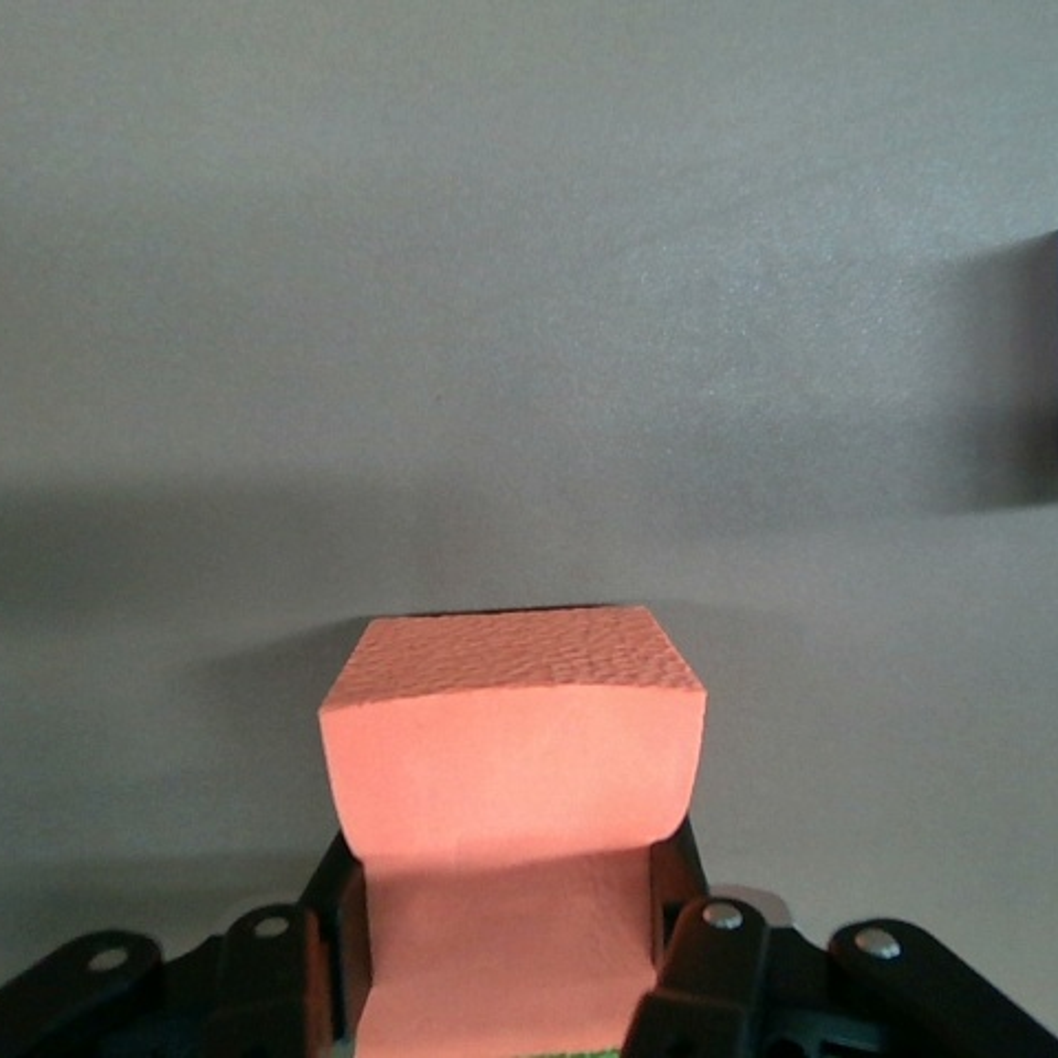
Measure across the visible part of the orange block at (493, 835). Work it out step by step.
Physical span ≈ 5.2 cm
Edge pixels: (352, 843), (677, 825)
Span in the image = sqrt((677 - 352)^2 + (843 - 825)^2) = 325 px
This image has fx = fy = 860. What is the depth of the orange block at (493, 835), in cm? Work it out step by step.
Distance from the camera = focal length * physical span / span in the image = 860 * 5.2 / 325 = 13.8 cm
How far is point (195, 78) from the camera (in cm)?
18.1
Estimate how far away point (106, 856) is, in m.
0.204
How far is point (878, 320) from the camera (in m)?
0.202
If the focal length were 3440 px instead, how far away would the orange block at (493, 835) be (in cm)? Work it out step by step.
Distance from the camera = focal length * physical span / span in the image = 3440 * 5.2 / 325 = 55.0 cm
